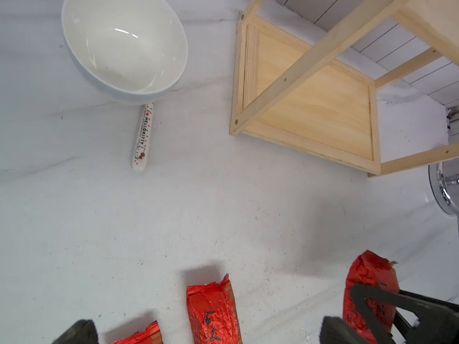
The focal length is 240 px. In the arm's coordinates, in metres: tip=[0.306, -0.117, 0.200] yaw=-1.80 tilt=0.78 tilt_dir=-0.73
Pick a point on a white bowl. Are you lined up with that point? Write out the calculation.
White bowl: at (122, 28)
Where the gripper would land if lowered vertically: (129, 274)
Error right in the picture: about -0.026 m
Error up in the picture: about 0.257 m
Picture right, in the arm's axes = (cos(yaw), sin(yaw)) = (cos(-1.80), sin(-1.80)) = (-0.227, -0.974)
Picture up, in the arm's axes = (-sin(yaw), cos(yaw)) = (0.974, -0.227)
Move = error right * picture right + error up * picture up = -0.026 * (-0.227, -0.974) + 0.257 * (0.974, -0.227) = (0.256, -0.033) m
Goal = tip + move = (0.306, -0.117) + (0.256, -0.033) = (0.562, -0.150) m
Distance to move = sqrt(0.256^2 + (-0.033)^2) = 0.258 m
Lined up (within 0.02 m)? 0.258 >= 0.02, so no
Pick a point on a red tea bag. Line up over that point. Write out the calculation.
Red tea bag: at (212, 313)
Where the gripper would land if lowered vertically: (129, 274)
Error right in the picture: about 0.086 m
Error up in the picture: about -0.039 m
Picture right, in the arm's axes = (cos(yaw), sin(yaw)) = (cos(-1.80), sin(-1.80)) = (-0.227, -0.974)
Picture up, in the arm's axes = (-sin(yaw), cos(yaw)) = (0.974, -0.227)
Move = error right * picture right + error up * picture up = 0.086 * (-0.227, -0.974) + (-0.039) * (0.974, -0.227) = (-0.058, -0.075) m
Goal = tip + move = (0.306, -0.117) + (-0.058, -0.075) = (0.248, -0.192) m
Distance to move = sqrt((-0.058)^2 + (-0.075)^2) = 0.095 m
Lined up before moving (within 0.02 m)? 0.095 >= 0.02, so no
